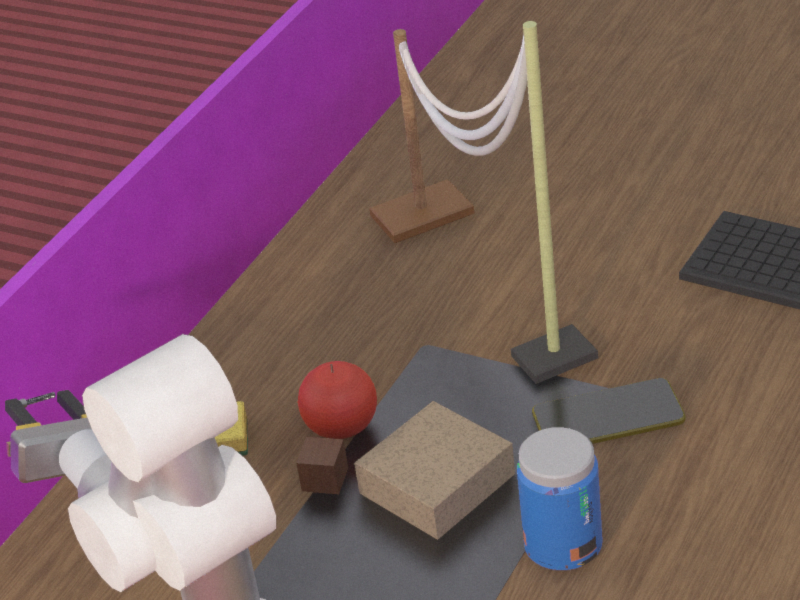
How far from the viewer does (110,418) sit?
1489 mm

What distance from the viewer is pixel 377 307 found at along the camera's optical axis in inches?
82.84

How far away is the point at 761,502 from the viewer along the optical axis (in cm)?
178.9

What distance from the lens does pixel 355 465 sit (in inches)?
72.25

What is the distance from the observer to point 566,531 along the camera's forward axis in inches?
67.17

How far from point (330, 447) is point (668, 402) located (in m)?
0.358

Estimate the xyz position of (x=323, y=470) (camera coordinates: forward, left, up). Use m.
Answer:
(1.846, 0.078, -0.173)

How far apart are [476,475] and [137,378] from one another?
44.1 centimetres

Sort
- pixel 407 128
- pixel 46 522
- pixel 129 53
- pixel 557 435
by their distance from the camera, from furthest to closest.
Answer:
pixel 129 53
pixel 407 128
pixel 46 522
pixel 557 435

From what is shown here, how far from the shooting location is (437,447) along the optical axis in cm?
183.8

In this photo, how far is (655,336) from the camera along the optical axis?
6.588 feet

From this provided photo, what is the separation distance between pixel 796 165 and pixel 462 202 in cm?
41.4

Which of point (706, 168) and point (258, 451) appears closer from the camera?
point (258, 451)

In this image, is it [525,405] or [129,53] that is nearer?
[525,405]

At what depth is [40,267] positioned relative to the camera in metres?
2.066

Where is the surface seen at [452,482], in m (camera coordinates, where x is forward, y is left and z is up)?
(1.795, -0.052, -0.180)

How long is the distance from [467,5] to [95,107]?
4.464ft

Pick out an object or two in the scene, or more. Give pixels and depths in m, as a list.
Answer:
- jar [559,498]: 1.680 m
- block [322,465]: 1.842 m
